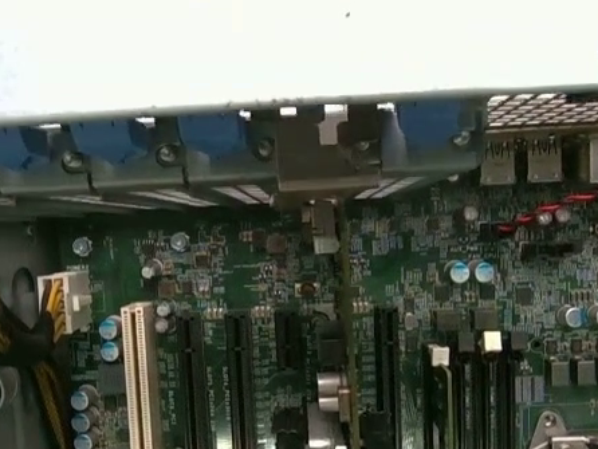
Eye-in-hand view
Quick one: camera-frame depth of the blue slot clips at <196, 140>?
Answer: approx. 9.9 centimetres
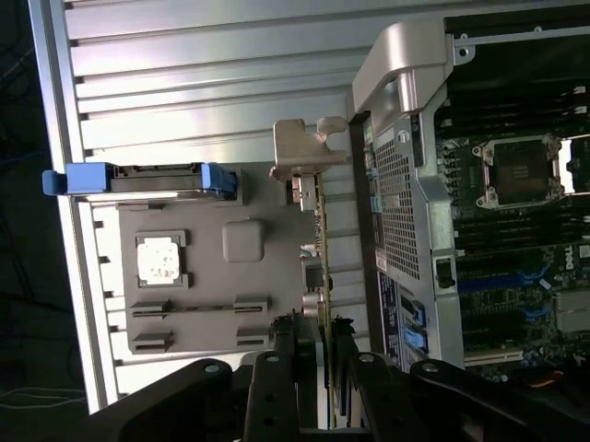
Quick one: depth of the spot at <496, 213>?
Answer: approx. 39.0 centimetres
